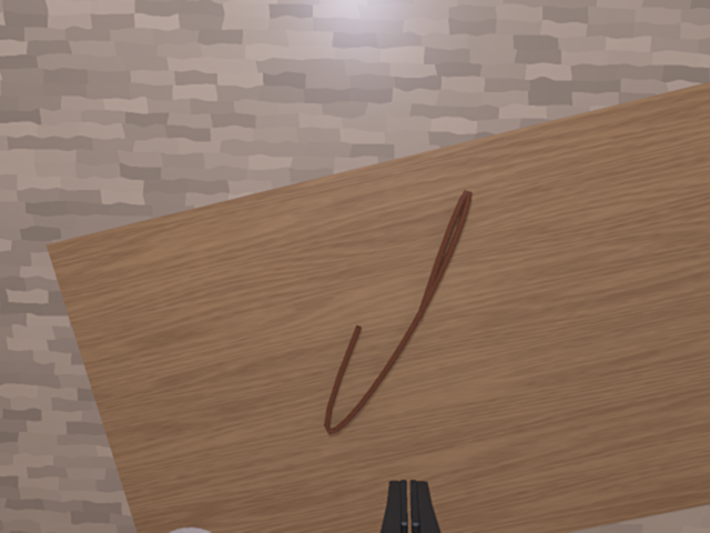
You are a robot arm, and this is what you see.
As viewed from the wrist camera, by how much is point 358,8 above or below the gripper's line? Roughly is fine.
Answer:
up: 272 mm
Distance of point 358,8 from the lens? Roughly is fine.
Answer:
382 mm
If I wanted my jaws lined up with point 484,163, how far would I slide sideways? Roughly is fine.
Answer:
right: 72 mm
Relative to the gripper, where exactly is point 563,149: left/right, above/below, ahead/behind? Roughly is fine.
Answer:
right: 140 mm, then up: 153 mm, then forward: 258 mm
